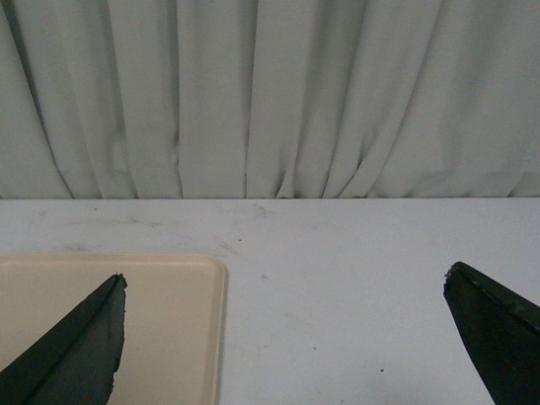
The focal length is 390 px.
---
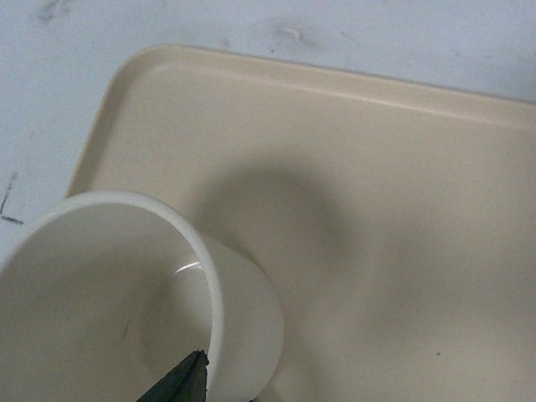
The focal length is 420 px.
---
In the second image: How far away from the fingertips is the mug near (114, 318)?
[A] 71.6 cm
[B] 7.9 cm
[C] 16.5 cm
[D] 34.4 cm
[C] 16.5 cm
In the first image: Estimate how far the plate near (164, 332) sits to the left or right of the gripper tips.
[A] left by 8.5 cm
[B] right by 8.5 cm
[A] left by 8.5 cm
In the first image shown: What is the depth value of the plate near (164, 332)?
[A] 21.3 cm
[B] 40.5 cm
[B] 40.5 cm
